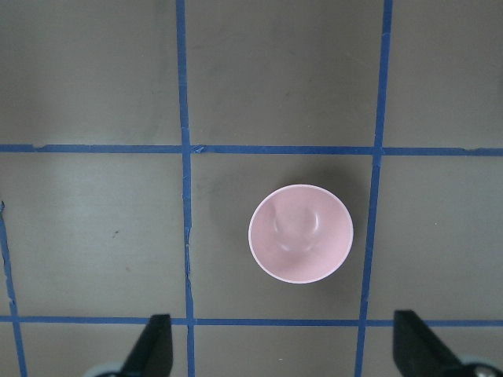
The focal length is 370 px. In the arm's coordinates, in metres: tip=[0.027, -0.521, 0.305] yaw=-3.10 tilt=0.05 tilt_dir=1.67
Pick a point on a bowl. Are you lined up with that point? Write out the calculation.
Bowl: at (301, 225)
Going straight down, the gripper lands at: (264, 205)
Offset right in the image ≈ 0.048 m
Offset up in the image ≈ -0.037 m
Image right, in the arm's axes = (cos(yaw), sin(yaw)) = (cos(-3.10), sin(-3.10)) = (-0.999, -0.042)
Image up, in the arm's axes = (-sin(yaw), cos(yaw)) = (0.042, -0.999)
Move = offset right × image right + offset up × image up = 0.048 × (-0.999, -0.042) + (-0.037) × (0.042, -0.999) = (-0.050, 0.035) m
Target = tip + move = (0.027, -0.521) + (-0.050, 0.035) = (-0.023, -0.486) m
Distance to move = √((-0.050)² + 0.035²) = 0.061 m
Lined up (within 0.02 m)? 0.061 ≥ 0.02, so no
